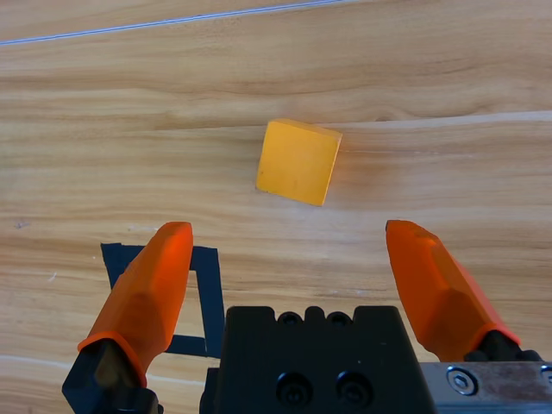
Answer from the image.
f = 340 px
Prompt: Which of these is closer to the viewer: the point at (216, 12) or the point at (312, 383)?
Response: point at (312, 383)

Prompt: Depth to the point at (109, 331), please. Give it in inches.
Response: 3.3

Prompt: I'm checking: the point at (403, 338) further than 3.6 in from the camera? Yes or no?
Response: No

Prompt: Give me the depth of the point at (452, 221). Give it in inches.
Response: 8.3

